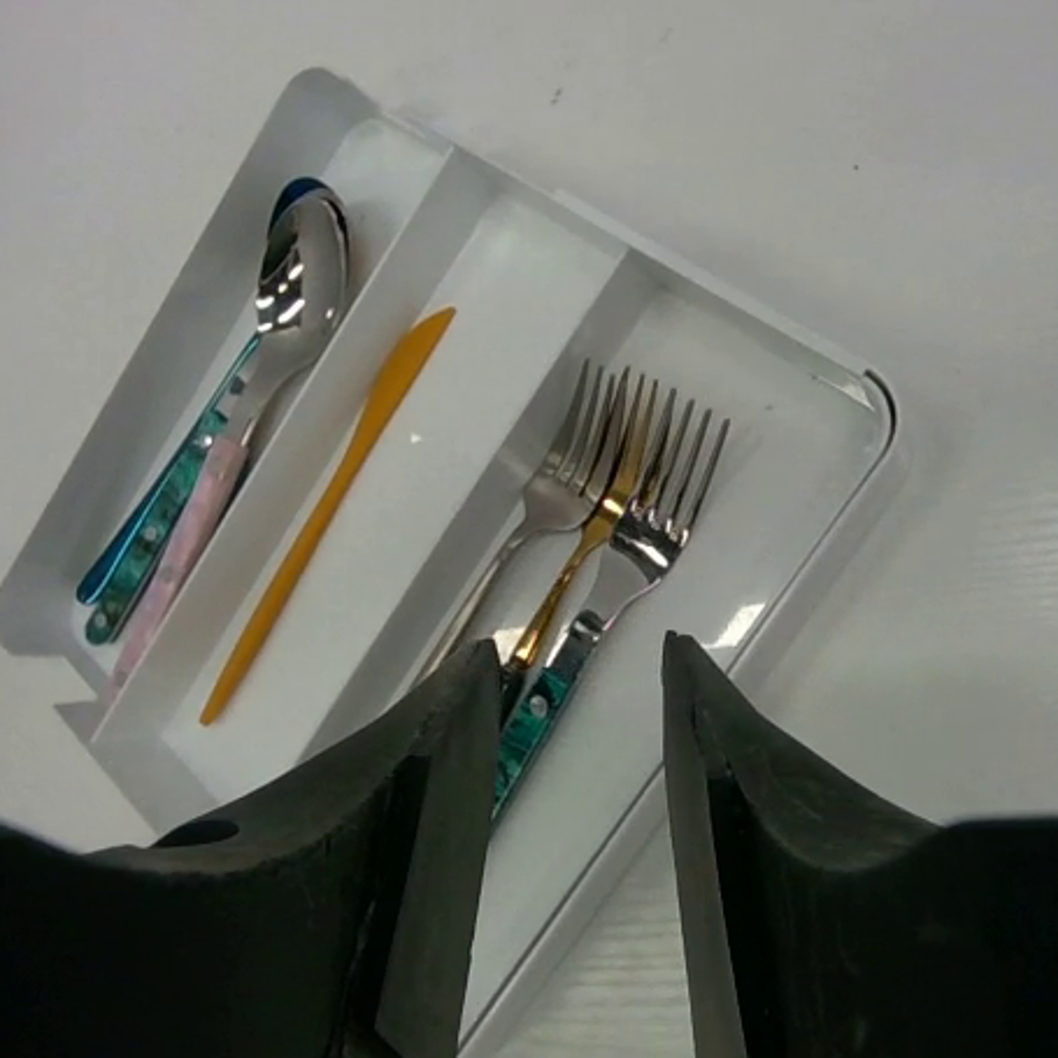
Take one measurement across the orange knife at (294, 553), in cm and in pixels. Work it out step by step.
True size ≈ 18.2 cm
Opposite edges: (200, 717), (434, 312)
Size in the image = √((434 − 200)² + (717 − 312)²) = 468 px
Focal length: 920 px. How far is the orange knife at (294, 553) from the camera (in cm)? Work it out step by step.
Distance = focal length × true size / size in the image = 920 × 18.2 / 468 = 35.8 cm
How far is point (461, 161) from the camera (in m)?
0.317
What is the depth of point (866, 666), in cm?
27.7
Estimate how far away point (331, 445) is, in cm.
35.1
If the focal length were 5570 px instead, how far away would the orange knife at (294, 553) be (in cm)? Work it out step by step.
Distance = focal length × true size / size in the image = 5570 × 18.2 / 468 = 216.6 cm
